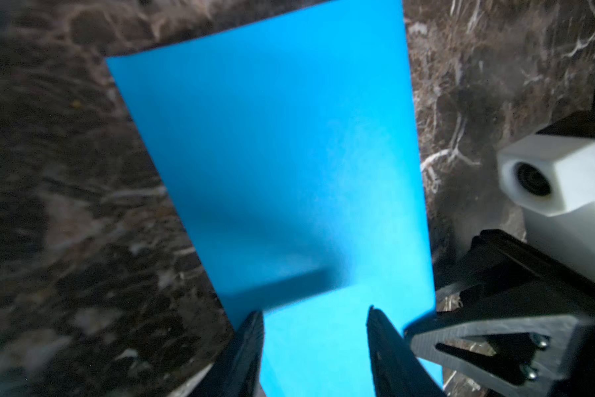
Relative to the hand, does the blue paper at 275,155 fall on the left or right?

Left

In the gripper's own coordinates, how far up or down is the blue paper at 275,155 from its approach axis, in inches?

2.5 in up

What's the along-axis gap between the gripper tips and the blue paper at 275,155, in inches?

0.5 in

